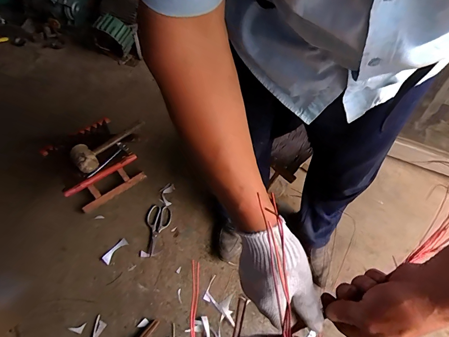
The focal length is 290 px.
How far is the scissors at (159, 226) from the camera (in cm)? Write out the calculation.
Edges: (153, 204), (150, 256)
Real size parallel to the image plane ≈ 20.5 cm
Apparent size = sqrt((153 - 150)^2 + (256 - 204)^2) = 52 px
Distance = focal length * real size / apparent size = 290 * 20.5 / 52 = 114.3 cm
